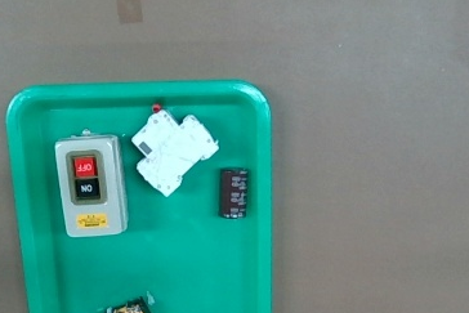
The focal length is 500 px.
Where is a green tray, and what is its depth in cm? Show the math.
Position in the image: (202, 263)
Endpoints: (20, 237), (270, 229)
Size in the image = √((270 − 20)² + (237 − 229)²) = 250 px
Real size ≈ 26.3 cm
Distance from the camera = focal length × real size / size in the image = 500 × 26.3 / 250 = 52.6 cm
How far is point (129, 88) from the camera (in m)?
0.496
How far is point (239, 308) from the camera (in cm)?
57.6
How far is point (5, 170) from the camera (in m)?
0.533
